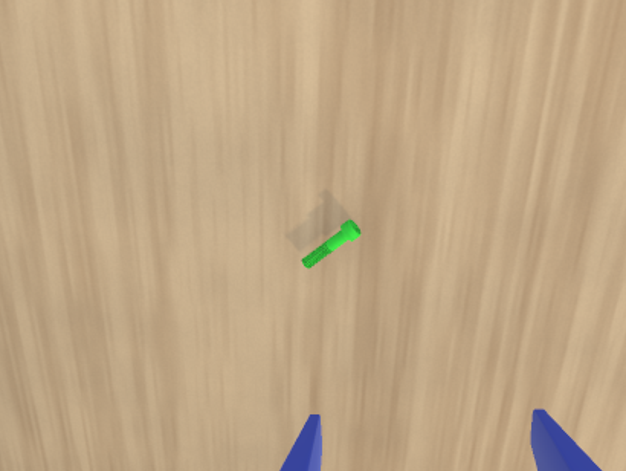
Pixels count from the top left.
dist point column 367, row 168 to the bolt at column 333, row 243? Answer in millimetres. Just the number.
25
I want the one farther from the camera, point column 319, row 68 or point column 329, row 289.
point column 329, row 289
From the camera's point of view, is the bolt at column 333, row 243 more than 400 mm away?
no
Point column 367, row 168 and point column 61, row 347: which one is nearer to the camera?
point column 367, row 168
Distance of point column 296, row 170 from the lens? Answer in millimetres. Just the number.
179
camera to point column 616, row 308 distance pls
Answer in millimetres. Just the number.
185
